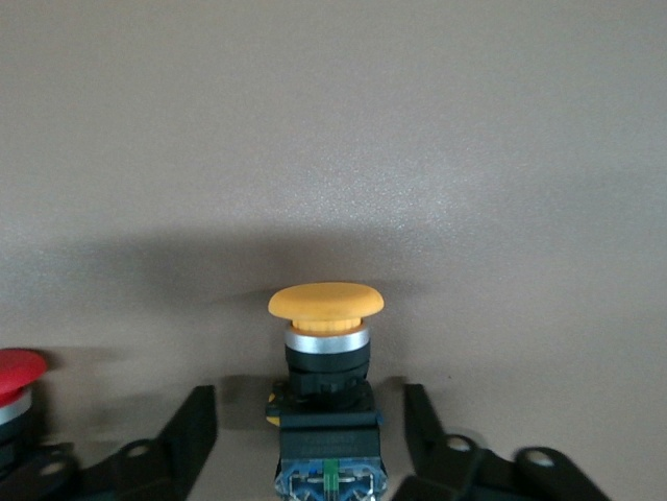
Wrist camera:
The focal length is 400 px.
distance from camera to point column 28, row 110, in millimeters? 150 millimeters.
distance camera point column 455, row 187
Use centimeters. 16 centimeters.
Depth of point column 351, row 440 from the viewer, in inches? 5 inches.
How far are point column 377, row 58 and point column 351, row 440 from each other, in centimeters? 14 centimeters.
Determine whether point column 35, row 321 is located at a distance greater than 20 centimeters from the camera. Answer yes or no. No.
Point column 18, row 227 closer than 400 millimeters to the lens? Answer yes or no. Yes.
